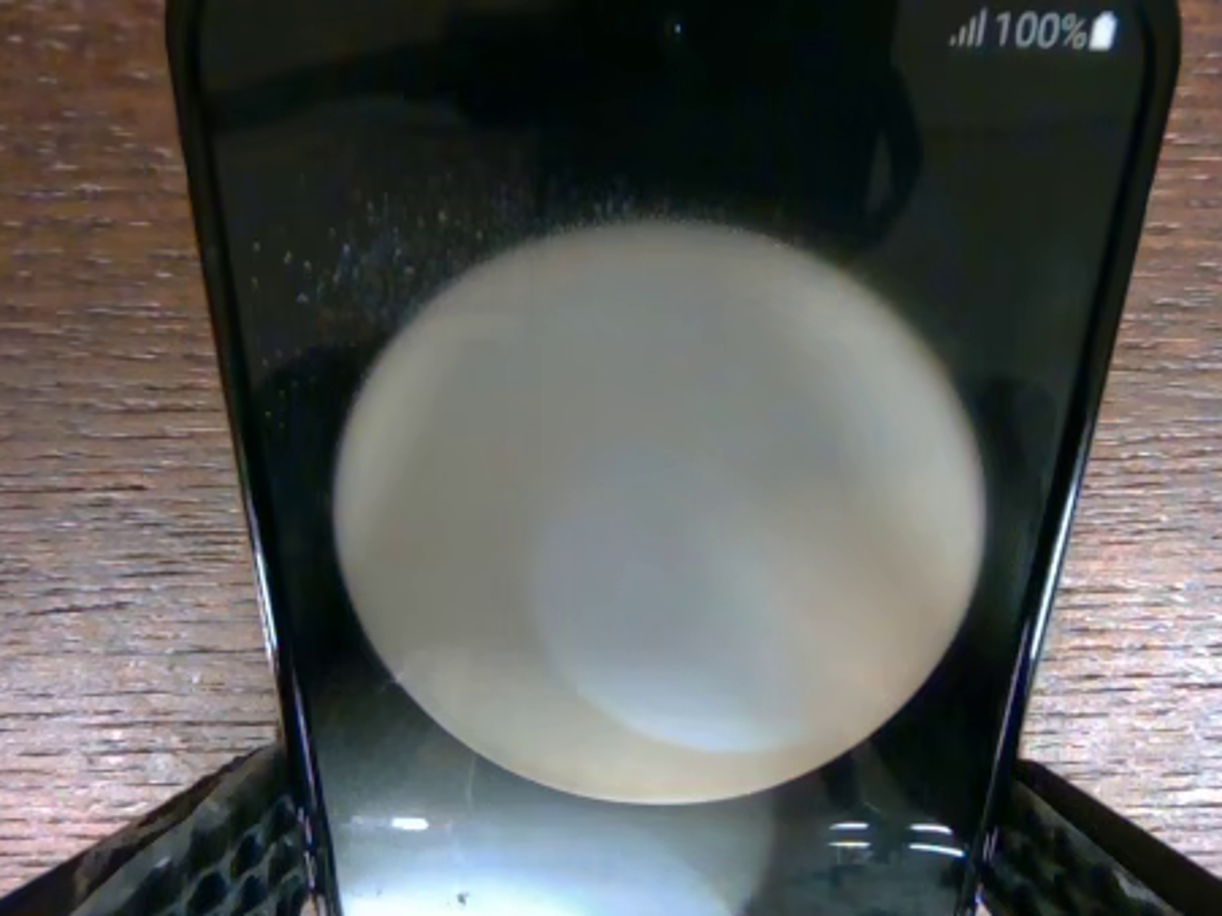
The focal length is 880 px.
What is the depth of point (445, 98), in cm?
6.3
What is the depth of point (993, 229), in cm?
6.6
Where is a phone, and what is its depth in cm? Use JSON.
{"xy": [919, 136], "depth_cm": 6.4}
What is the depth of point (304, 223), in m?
0.066
